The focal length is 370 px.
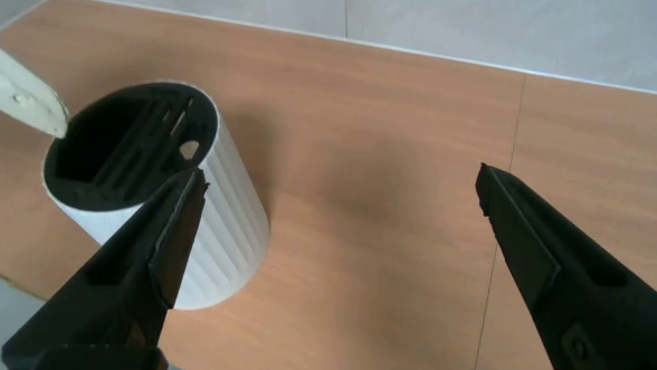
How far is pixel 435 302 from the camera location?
37.0 cm

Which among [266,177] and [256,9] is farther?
[256,9]

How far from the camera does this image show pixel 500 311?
36.0 cm

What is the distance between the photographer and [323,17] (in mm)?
619

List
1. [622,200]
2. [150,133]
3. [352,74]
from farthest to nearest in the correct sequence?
[352,74]
[622,200]
[150,133]

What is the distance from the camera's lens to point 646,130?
0.49 metres

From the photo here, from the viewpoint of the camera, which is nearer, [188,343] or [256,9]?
[188,343]

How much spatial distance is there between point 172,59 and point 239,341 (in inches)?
21.72

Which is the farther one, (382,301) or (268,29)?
(268,29)

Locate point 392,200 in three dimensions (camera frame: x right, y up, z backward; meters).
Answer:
(0.078, -0.019, -0.449)

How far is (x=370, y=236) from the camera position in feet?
1.38

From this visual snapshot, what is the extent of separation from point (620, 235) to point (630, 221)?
0.078 feet

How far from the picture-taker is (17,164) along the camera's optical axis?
531 millimetres

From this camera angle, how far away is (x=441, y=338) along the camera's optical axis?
34.8 cm

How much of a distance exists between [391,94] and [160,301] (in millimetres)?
530

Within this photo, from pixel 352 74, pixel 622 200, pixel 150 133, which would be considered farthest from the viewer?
pixel 352 74

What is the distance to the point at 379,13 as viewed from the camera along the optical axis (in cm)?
57.9

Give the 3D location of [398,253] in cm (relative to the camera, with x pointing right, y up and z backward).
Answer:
(7.6, -7.5, -40.4)

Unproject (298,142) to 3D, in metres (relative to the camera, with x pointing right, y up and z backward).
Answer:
(-0.043, 0.060, -0.517)

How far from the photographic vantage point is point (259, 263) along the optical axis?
1.316 ft

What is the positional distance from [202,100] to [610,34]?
52.1 cm

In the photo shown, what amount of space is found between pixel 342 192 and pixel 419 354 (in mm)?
202

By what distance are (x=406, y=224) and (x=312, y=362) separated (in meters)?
0.18
